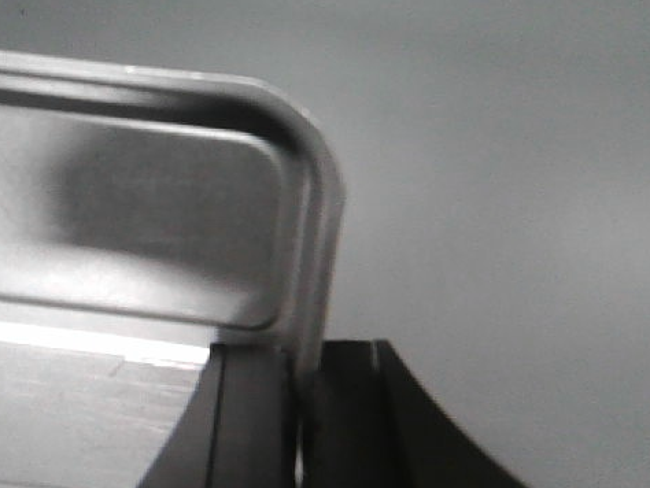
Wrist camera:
When the point at x=104, y=450 and the point at x=207, y=180 are compared by camera distance, the farther is the point at x=104, y=450.
When the point at x=44, y=88 and the point at x=232, y=451 are compared by camera distance, the farther is the point at x=44, y=88.
When the point at x=214, y=469 and the point at x=25, y=340 are compared by camera distance, the farther is the point at x=25, y=340.
